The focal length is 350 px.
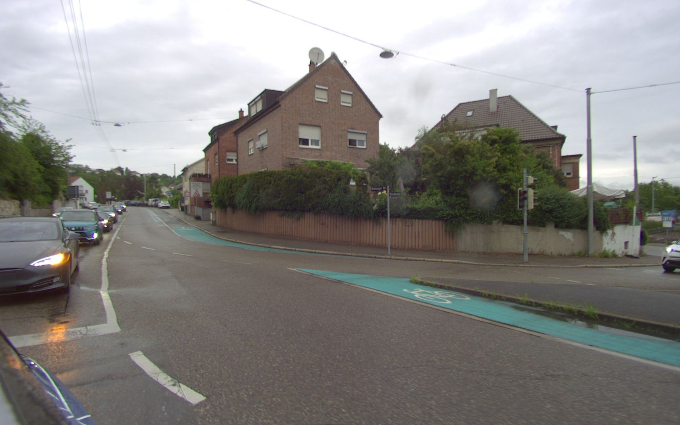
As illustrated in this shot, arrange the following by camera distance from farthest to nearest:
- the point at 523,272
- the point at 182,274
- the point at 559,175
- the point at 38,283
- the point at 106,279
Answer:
the point at 559,175
the point at 523,272
the point at 182,274
the point at 106,279
the point at 38,283

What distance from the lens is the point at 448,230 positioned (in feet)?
60.1

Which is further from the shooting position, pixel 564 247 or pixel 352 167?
pixel 352 167

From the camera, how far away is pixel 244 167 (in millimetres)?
31464

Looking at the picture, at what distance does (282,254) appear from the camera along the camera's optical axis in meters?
16.2

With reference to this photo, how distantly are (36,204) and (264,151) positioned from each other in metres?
33.2

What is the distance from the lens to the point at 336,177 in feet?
64.1

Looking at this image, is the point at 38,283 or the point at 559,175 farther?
the point at 559,175

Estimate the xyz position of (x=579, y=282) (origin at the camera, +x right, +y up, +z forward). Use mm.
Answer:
(6588, -1862, 9508)

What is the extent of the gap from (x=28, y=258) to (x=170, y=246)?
1228 cm

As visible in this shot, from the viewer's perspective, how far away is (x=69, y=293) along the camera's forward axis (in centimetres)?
712

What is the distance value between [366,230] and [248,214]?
28.6 ft

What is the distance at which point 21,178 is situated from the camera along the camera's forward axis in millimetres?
37996

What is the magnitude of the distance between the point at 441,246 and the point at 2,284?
54.9ft

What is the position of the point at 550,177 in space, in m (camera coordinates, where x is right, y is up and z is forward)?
(12.84, 1.94, 21.02)

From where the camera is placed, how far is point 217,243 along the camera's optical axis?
20.5 m

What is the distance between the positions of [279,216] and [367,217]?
5.87m

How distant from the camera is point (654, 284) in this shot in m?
9.73

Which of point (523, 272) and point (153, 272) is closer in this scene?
point (153, 272)

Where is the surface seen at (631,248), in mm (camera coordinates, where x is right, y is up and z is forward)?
(18173, -2189, 21634)

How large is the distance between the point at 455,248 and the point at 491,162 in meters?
4.53

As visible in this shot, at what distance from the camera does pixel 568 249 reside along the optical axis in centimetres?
1886

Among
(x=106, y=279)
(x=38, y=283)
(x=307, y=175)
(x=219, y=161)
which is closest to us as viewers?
(x=38, y=283)
